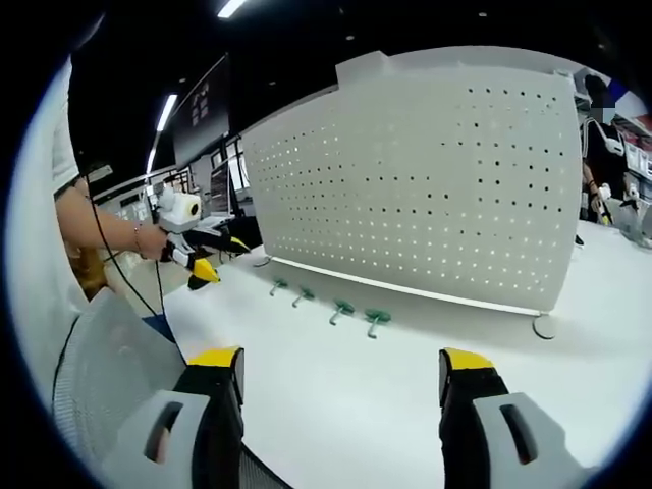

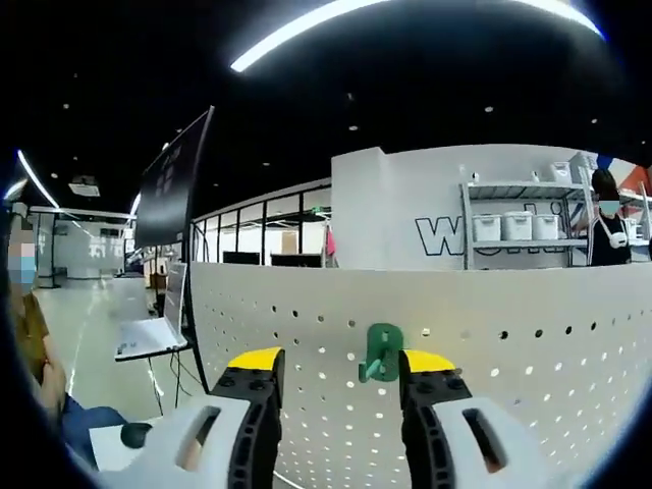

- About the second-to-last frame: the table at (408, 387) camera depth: 204 mm
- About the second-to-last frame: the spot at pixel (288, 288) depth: 459 mm
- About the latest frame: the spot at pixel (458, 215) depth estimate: 2203 mm
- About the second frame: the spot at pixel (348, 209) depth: 2735 mm
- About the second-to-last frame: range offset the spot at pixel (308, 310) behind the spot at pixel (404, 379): 161 mm
